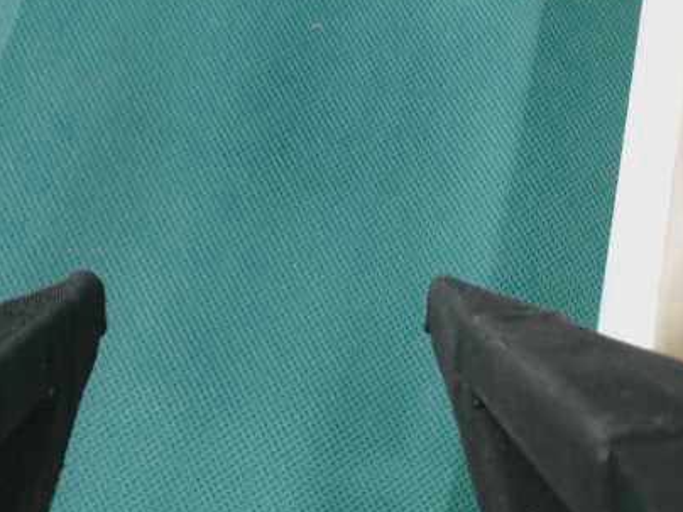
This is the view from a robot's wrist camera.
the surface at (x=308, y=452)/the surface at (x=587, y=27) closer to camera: surface at (x=308, y=452)
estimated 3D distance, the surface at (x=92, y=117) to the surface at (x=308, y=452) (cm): 8.9
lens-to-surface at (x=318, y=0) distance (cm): 26.3
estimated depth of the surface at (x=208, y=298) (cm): 23.7
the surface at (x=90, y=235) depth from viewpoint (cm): 23.7
